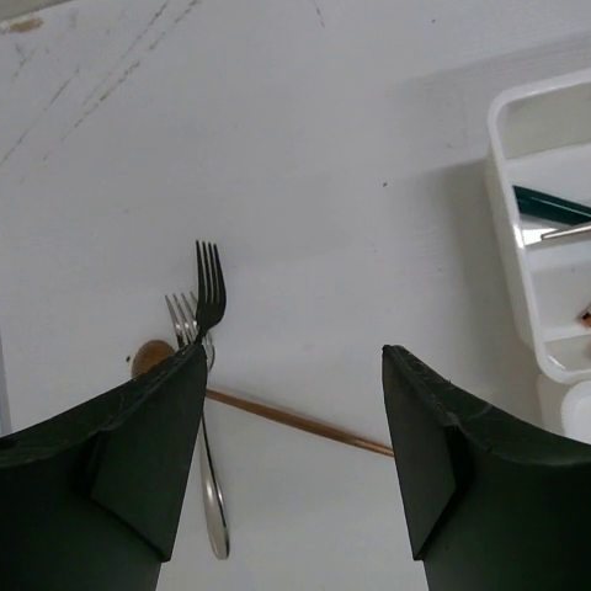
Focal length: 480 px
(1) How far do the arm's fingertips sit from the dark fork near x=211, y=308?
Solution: ~20.3 cm
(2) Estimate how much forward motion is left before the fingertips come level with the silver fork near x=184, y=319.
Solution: ~13.1 cm
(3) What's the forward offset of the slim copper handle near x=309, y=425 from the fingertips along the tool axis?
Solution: ~6.2 cm
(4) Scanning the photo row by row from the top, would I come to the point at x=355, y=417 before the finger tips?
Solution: no
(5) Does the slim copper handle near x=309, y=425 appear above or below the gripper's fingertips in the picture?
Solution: below
